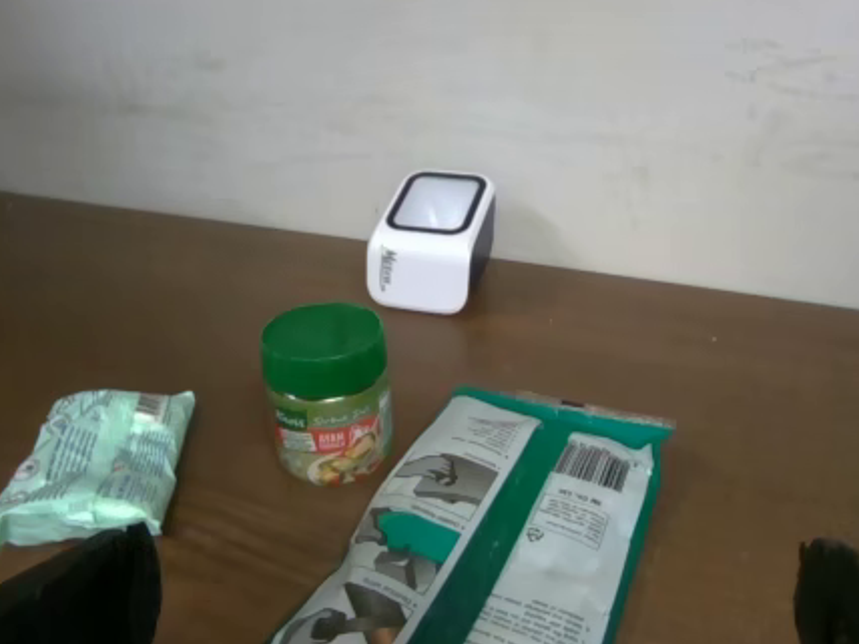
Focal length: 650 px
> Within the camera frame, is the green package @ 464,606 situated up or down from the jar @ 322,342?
Down
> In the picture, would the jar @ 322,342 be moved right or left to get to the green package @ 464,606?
Right
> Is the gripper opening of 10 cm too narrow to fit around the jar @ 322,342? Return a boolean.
False
